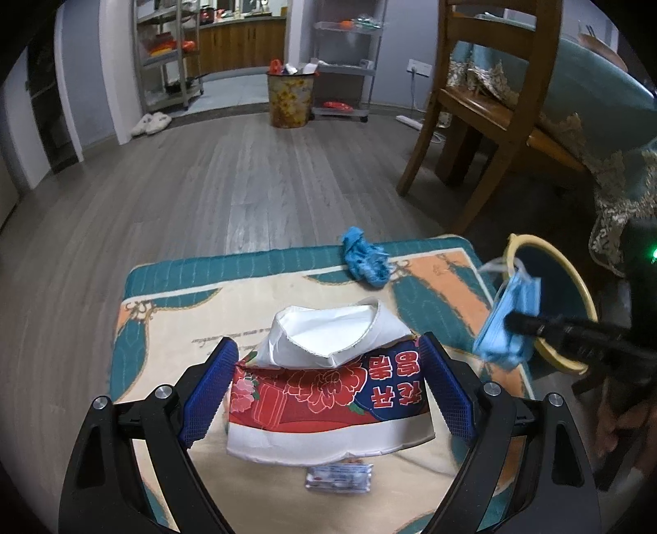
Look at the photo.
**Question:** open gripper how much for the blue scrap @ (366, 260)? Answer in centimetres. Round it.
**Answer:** Roughly 4 centimetres

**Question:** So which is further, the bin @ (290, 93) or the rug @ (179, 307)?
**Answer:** The bin

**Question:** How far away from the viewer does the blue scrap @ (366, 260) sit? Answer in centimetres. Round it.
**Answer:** Roughly 28 centimetres

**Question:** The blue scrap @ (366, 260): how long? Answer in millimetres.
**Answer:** Roughly 72 millimetres

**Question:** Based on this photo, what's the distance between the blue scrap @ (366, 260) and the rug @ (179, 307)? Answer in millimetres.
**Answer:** Roughly 223 millimetres

